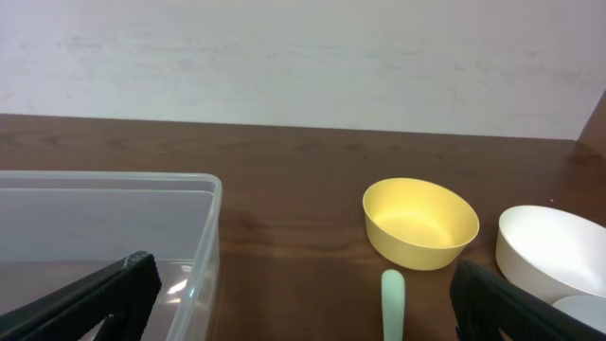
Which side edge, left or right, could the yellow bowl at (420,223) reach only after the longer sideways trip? left
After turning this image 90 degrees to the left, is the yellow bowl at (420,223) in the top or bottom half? top
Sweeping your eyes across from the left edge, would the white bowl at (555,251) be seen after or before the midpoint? after
